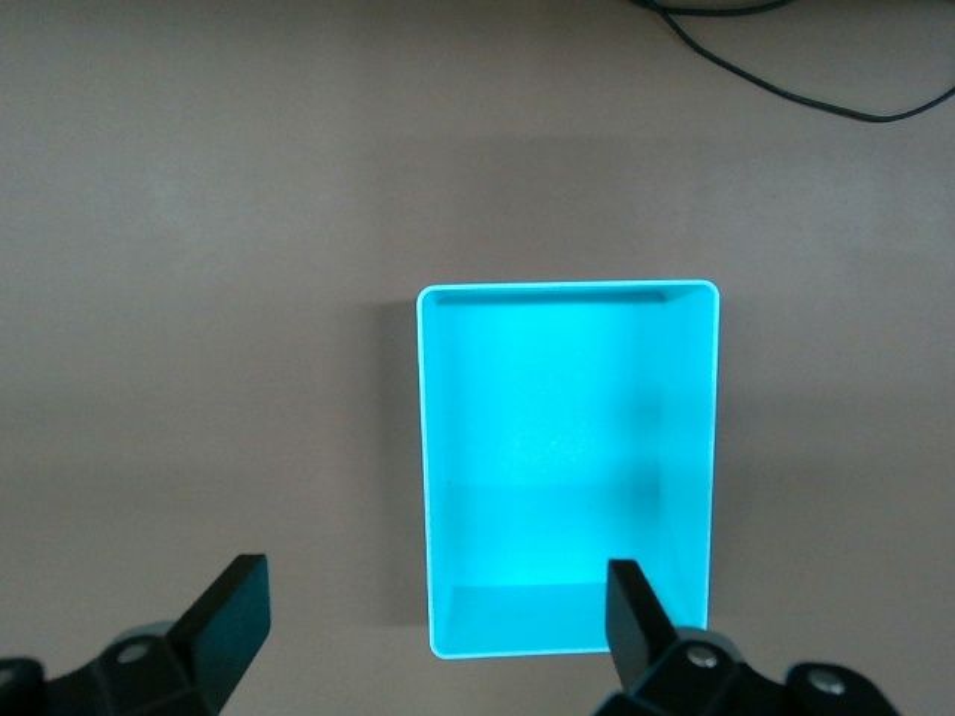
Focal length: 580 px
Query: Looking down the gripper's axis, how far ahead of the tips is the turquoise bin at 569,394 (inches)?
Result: 15.5 inches
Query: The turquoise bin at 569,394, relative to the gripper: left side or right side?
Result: right
